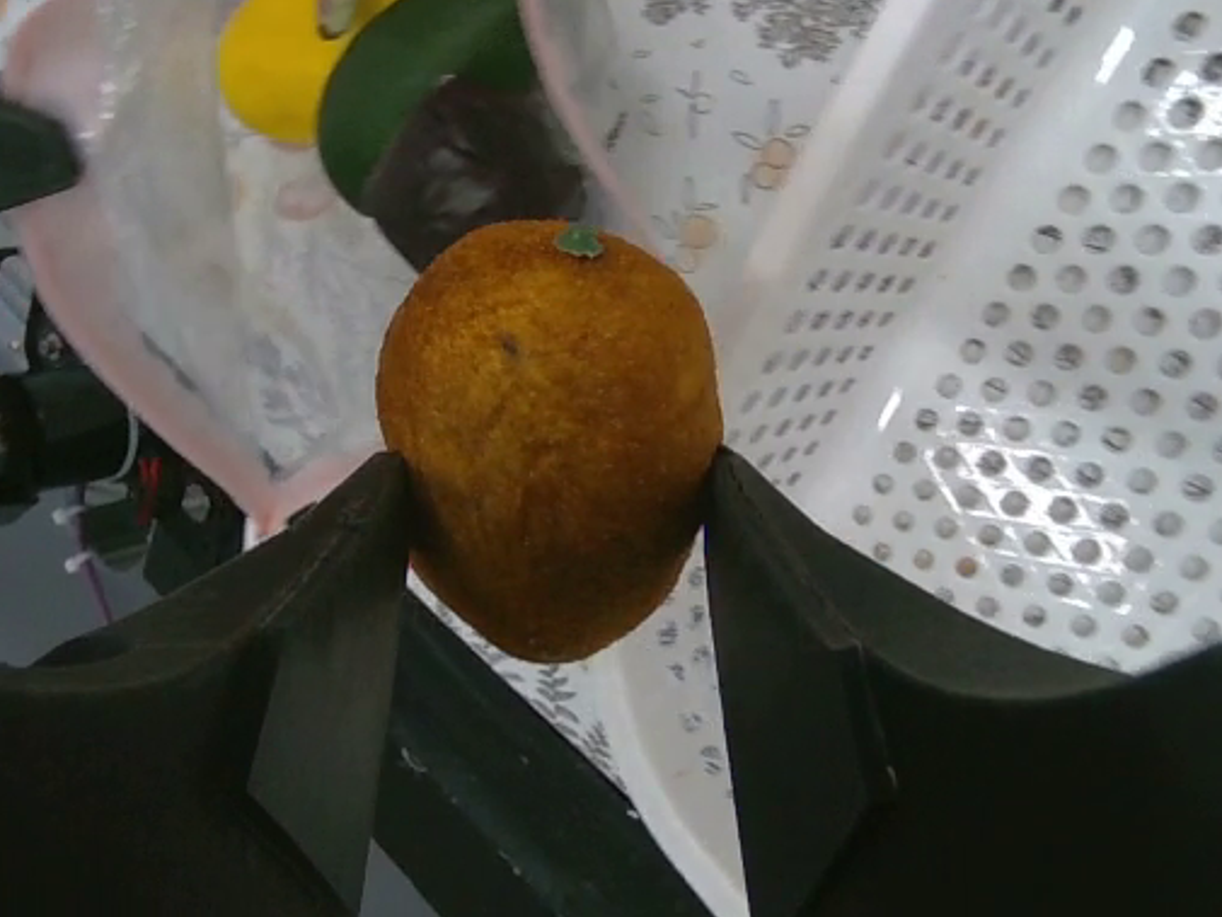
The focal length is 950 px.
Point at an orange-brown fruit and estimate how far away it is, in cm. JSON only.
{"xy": [545, 388], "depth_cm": 12.6}
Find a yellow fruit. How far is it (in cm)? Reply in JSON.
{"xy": [274, 56], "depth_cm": 33.6}
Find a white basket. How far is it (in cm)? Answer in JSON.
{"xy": [1034, 347], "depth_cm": 25.6}
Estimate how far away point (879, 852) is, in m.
0.07
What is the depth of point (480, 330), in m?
0.13
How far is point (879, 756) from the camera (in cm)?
6.3
